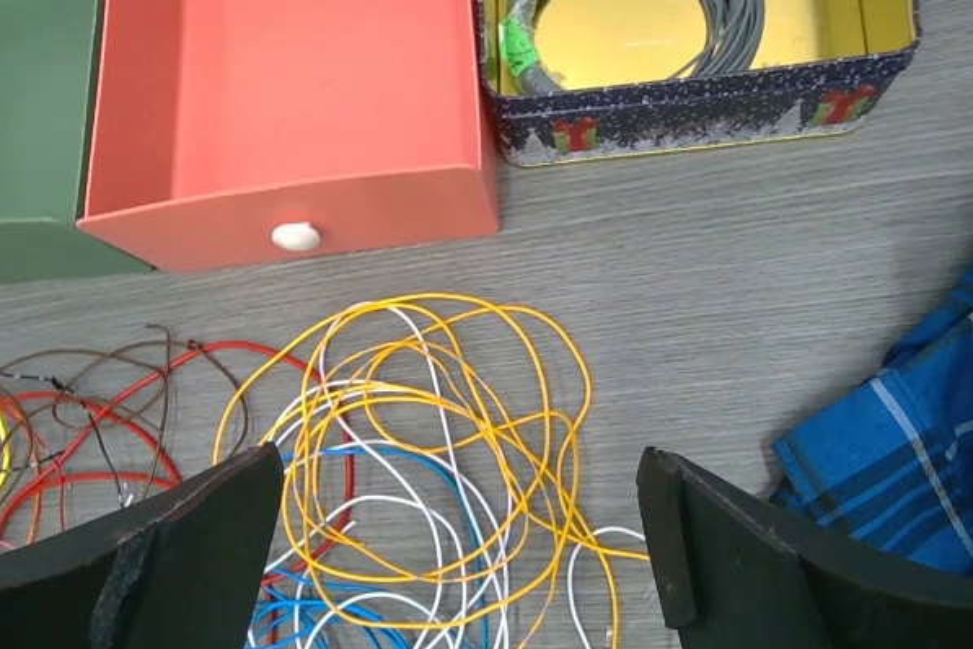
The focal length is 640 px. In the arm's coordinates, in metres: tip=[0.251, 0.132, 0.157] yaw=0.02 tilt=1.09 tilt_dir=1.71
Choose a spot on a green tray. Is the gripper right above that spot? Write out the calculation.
Green tray: at (22, 56)
Where the gripper would land: (537, 494)
Gap right in the image ~ -0.315 m
Gap up in the image ~ 0.268 m
Image right, in the arm's axes = (cos(yaw), sin(yaw)) = (cos(0.02), sin(0.02)) = (1.000, 0.020)
Image up, in the arm's axes = (-sin(yaw), cos(yaw)) = (-0.020, 1.000)
Move = gap right * image right + gap up * image up = -0.315 * (1.000, 0.020) + 0.268 * (-0.020, 1.000) = (-0.320, 0.262) m
Goal = tip + move = (0.251, 0.132) + (-0.320, 0.262) = (-0.069, 0.394) m
Distance to move = sqrt((-0.320)**2 + 0.262**2) = 0.414 m
Lined up (within 0.02 m)? 0.414 >= 0.02, so no
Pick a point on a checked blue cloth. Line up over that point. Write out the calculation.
Checked blue cloth: at (887, 468)
Where the gripper would land: (537, 494)
Gap right in the image ~ 0.132 m
Gap up in the image ~ 0.007 m
Image right, in the arm's axes = (cos(yaw), sin(yaw)) = (cos(0.02), sin(0.02)) = (1.000, 0.020)
Image up, in the arm's axes = (-sin(yaw), cos(yaw)) = (-0.020, 1.000)
Move = gap right * image right + gap up * image up = 0.132 * (1.000, 0.020) + 0.007 * (-0.020, 1.000) = (0.132, 0.010) m
Goal = tip + move = (0.251, 0.132) + (0.132, 0.010) = (0.383, 0.142) m
Distance to move = sqrt(0.132**2 + 0.010**2) = 0.132 m
Lined up before moving (within 0.02 m)? 0.132 >= 0.02, so no
